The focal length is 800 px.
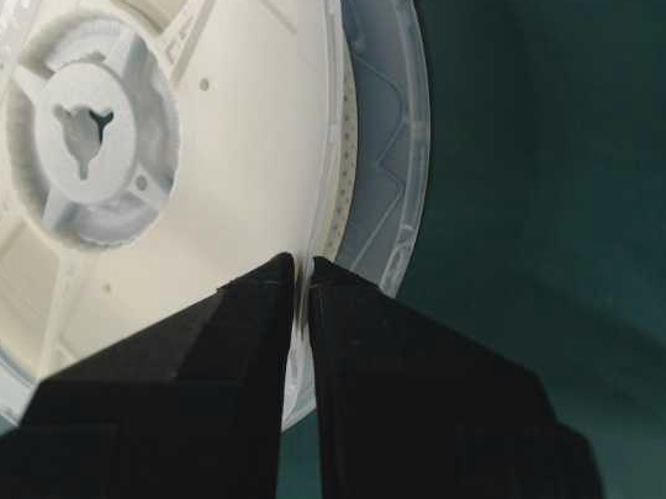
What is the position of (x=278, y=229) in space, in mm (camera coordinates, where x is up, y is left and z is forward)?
(4, 12, 170)

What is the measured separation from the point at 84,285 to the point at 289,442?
6.7 centimetres

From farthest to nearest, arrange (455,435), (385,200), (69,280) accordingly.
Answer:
(69,280) > (385,200) > (455,435)

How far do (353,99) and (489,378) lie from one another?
0.293 feet

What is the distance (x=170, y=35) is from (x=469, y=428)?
5.14 inches

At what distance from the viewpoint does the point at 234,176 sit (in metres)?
0.17

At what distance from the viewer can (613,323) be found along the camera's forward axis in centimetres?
14.6

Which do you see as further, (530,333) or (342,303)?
(530,333)

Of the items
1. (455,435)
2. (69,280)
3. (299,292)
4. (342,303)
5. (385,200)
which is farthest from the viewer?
(69,280)

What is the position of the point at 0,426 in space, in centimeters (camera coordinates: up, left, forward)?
(-5.4, 10.0, 23.9)

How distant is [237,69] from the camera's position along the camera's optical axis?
170 mm

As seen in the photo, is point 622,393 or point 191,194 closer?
point 622,393

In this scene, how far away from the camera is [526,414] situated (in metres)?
0.08

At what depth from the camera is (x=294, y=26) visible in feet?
0.53

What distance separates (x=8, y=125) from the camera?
211mm

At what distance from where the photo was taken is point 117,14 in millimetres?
185

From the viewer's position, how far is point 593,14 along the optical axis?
141 mm

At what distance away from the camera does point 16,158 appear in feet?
0.69

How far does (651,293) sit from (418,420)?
0.08 meters

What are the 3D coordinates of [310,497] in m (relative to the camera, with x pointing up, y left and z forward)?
(-0.058, 0.005, 0.188)

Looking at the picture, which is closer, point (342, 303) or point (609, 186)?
point (342, 303)

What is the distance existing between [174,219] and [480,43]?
81 millimetres
